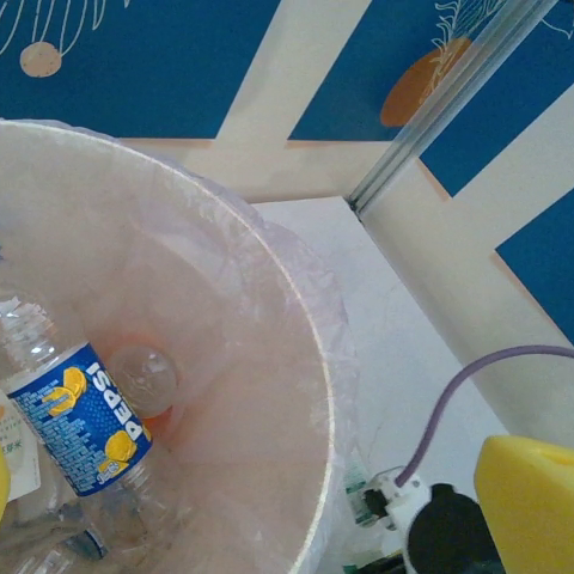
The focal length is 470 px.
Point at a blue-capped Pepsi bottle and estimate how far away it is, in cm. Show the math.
Position in the image: (60, 396)
Edges: (25, 416), (102, 362)
Span in pixels = sqrt((102 - 25)^2 + (416 - 362)^2) = 94 px
Physical span: about 5.3 cm
Depth = focal length * physical span / span in pixels = 470 * 5.3 / 94 = 26.5 cm
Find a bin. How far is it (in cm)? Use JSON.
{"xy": [311, 383], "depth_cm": 23.6}
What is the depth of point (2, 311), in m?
0.275
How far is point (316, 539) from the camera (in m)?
0.185
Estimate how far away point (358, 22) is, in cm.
55.1
